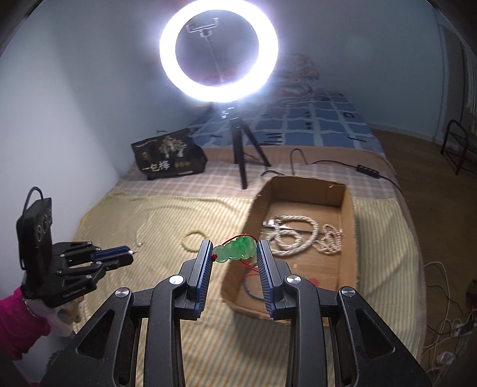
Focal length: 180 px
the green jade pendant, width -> About 0.014m.
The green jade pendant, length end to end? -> About 0.029m.
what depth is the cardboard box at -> About 0.353m.
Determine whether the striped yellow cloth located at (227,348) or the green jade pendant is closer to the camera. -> The green jade pendant.
